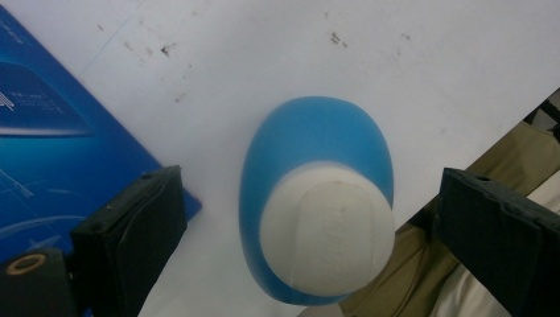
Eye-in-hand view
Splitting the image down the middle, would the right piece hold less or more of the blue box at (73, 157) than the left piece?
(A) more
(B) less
B
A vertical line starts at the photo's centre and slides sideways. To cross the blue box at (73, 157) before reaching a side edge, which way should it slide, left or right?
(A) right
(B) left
B
